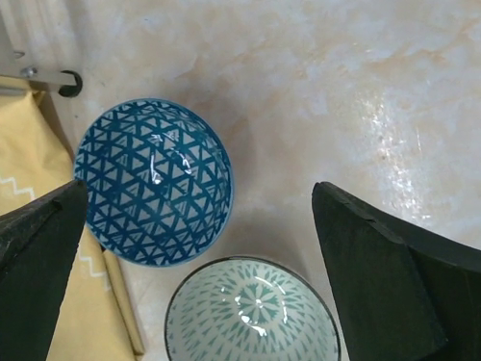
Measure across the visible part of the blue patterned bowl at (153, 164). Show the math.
Physical span ≈ 11.4 cm
Opposite edges: (134, 100), (177, 263)
Span in pixels = √((177 − 134)² + (263 − 100)²) = 169 px
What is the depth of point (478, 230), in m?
0.26
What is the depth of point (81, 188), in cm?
14.5
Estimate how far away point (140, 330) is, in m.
0.33
